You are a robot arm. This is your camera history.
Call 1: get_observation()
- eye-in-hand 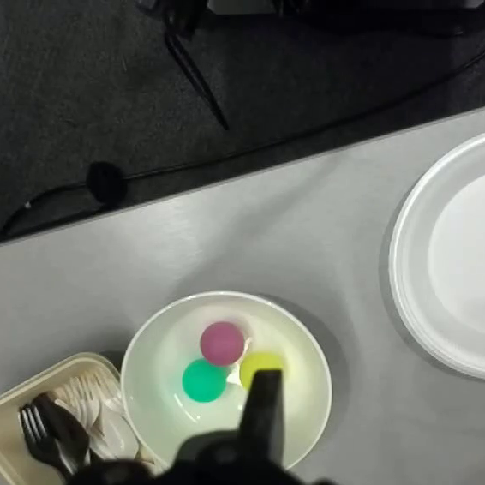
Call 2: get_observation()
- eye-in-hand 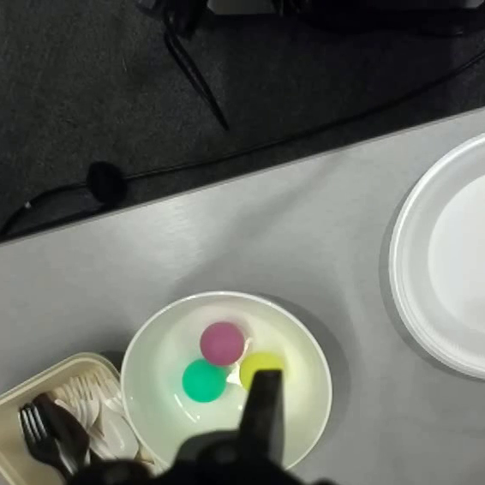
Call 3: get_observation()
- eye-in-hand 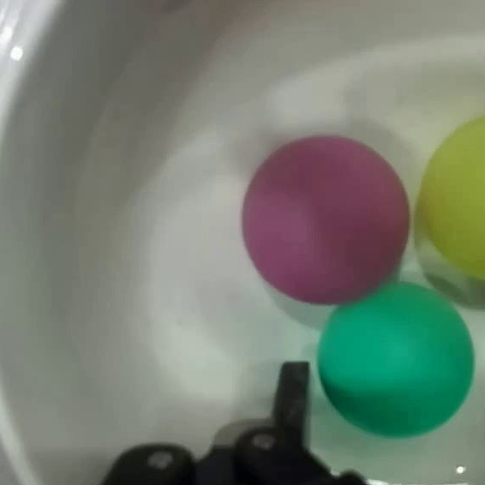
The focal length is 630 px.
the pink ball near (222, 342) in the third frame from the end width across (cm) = 3.9
